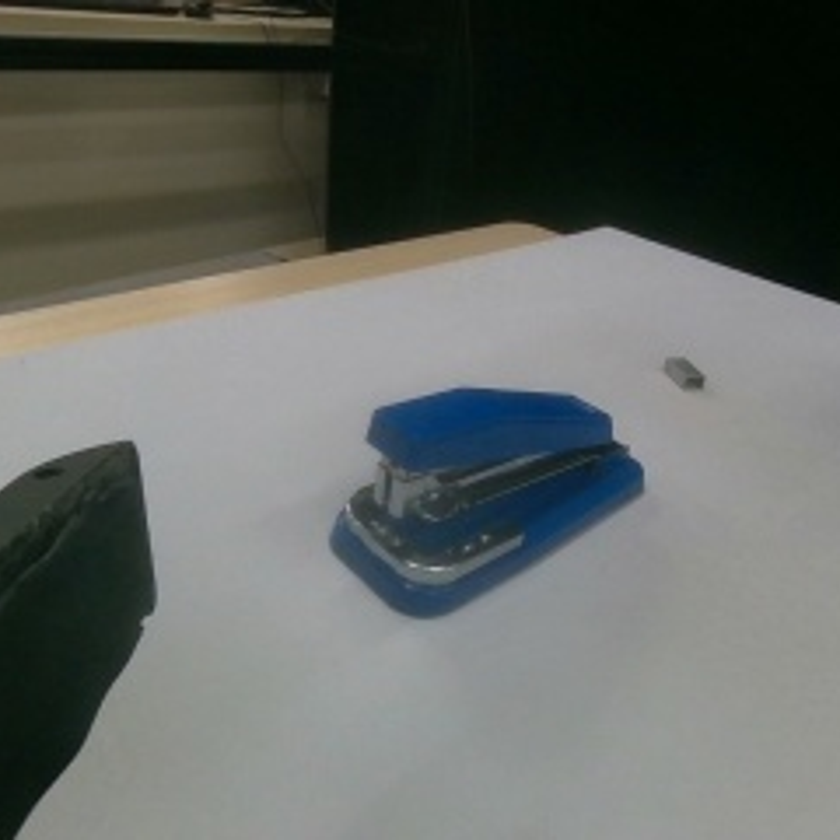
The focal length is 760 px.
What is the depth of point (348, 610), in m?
0.25
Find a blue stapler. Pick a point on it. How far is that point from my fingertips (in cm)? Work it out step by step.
Where the fingertips would meet: at (495, 470), depth ≈ 11.4 cm
Blue stapler: at (505, 467), depth ≈ 28.2 cm
Forward = object depth - fingertip depth = 28.2 - 11.4 = 16.8 cm
Right of the fingertips ≈ 1.8 cm
Down from the fingertips ≈ 1.0 cm
Total distance = sqrt(forward^2 + right^2 + down^2) = sqrt(16.8^2 + 1.8^2 + 1.0^2) = 16.9 cm
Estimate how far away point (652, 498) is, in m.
0.33
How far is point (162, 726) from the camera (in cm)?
20.7
